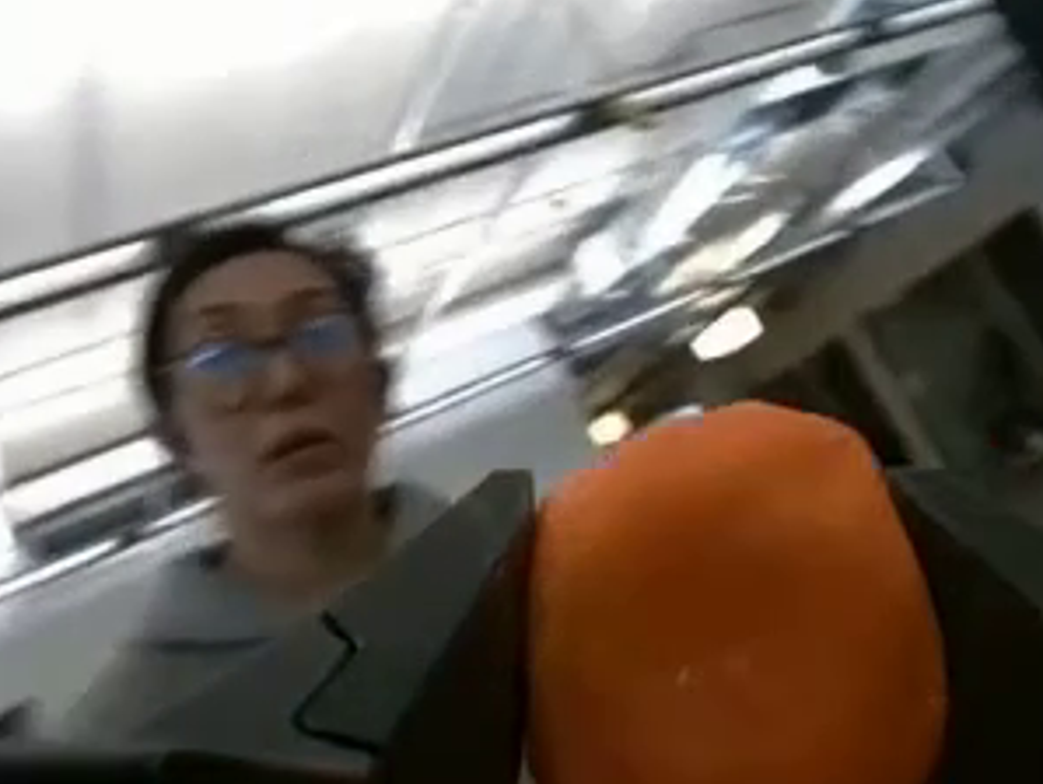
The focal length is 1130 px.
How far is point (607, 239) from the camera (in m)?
4.969
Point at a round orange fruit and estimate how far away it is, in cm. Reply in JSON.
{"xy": [736, 649], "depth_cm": 8.9}
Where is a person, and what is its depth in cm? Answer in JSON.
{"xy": [260, 442], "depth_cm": 65.5}
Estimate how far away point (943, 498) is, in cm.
9.6
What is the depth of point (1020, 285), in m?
5.114
